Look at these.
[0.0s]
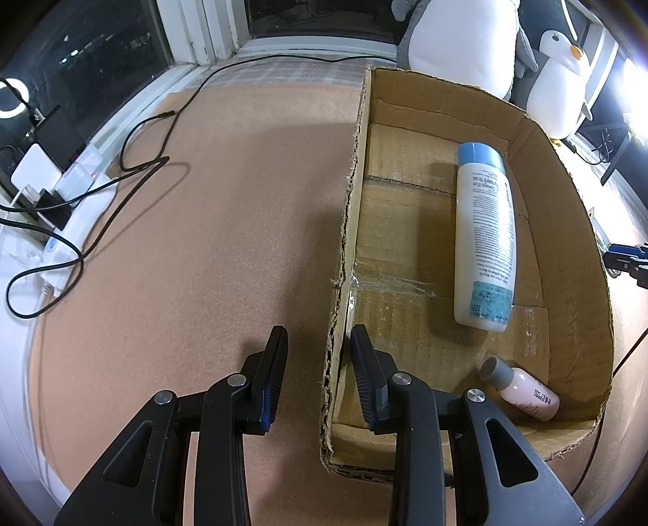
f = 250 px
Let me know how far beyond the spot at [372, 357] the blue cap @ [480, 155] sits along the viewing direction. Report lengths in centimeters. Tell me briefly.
Estimated 5.0cm.
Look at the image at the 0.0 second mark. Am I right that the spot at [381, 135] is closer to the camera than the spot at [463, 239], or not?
no
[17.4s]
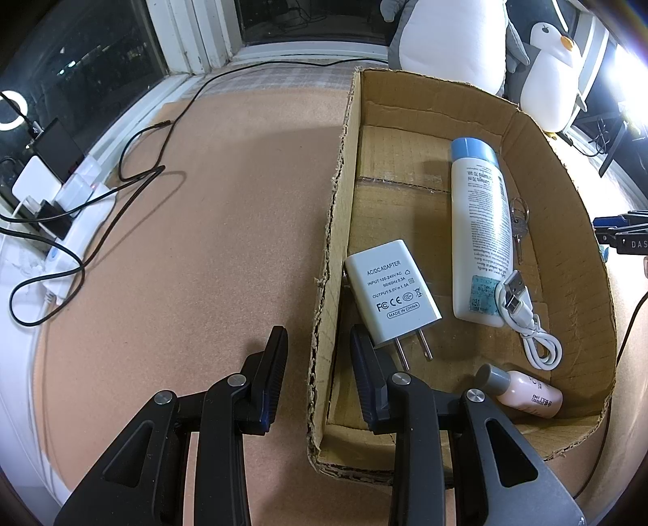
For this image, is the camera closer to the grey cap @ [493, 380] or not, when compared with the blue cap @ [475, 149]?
yes
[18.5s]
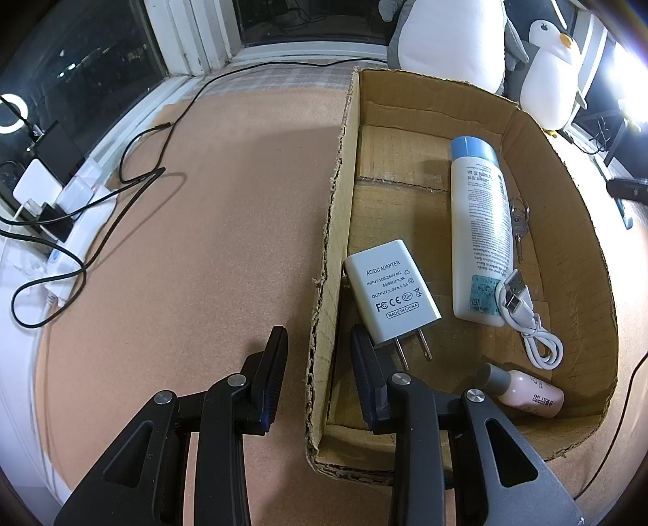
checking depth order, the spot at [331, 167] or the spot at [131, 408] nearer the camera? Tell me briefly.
Going with the spot at [131, 408].
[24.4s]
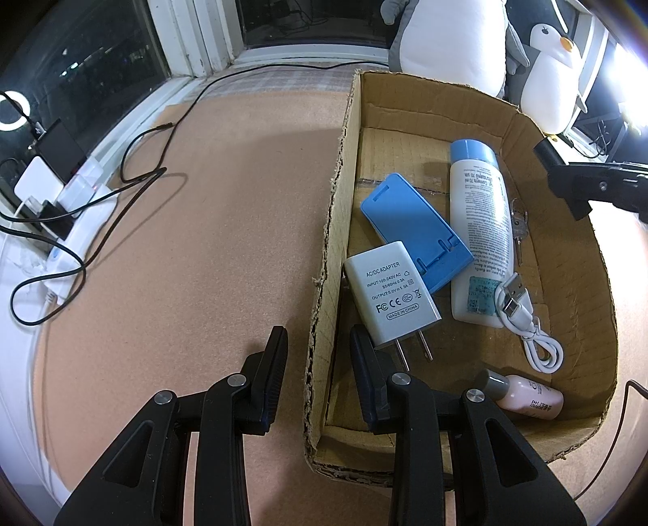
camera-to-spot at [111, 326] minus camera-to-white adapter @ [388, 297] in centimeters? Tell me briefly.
Around 2.5cm, I think.
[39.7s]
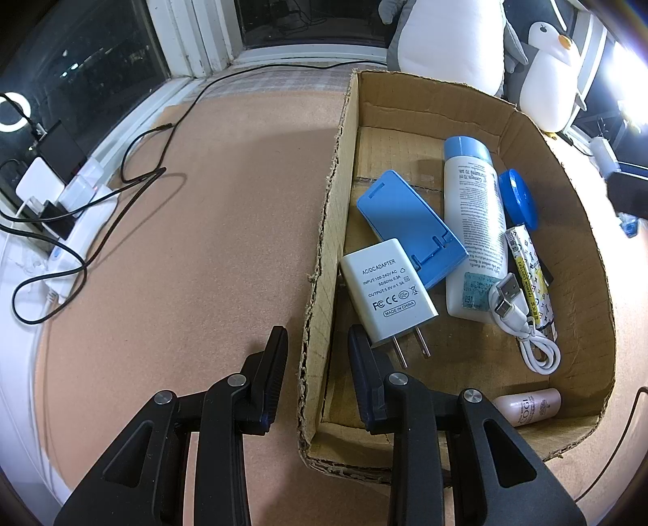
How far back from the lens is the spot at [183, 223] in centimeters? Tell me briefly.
Close to 17.2cm.
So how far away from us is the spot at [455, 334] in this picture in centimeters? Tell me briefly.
Roughly 12.2cm.
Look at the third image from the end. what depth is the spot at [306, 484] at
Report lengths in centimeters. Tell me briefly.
It's about 10.0cm away.
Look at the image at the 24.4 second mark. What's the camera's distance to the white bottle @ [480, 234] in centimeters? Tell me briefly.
Around 12.3cm.
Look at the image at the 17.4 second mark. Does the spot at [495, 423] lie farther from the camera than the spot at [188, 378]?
no
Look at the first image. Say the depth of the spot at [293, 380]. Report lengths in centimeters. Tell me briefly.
I'd estimate 12.5cm.
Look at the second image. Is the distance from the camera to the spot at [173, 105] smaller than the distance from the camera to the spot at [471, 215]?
no
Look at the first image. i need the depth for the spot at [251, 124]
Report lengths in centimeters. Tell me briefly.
The camera is 20.7cm from the spot at [251, 124].
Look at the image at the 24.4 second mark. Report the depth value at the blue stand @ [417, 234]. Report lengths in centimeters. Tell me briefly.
The blue stand @ [417, 234] sits about 12.9cm away.
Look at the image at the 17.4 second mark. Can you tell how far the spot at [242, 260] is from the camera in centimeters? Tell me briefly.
About 15.5cm from the camera.
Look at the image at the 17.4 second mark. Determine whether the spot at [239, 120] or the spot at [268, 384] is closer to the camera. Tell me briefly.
The nearer one is the spot at [268, 384].
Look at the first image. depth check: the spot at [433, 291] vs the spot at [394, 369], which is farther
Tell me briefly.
The spot at [433, 291] sits farther back.
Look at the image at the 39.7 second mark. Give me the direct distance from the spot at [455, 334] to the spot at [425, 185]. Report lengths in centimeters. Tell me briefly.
Close to 11.0cm.
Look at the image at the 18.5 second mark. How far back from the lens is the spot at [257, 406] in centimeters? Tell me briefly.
About 7.1cm.
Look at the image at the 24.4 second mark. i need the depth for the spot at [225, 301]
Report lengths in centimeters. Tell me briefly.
Its depth is about 14.5cm.
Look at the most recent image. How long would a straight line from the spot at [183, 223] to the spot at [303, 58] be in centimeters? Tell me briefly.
Around 36.2cm.
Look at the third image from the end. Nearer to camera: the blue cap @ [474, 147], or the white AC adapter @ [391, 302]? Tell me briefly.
the white AC adapter
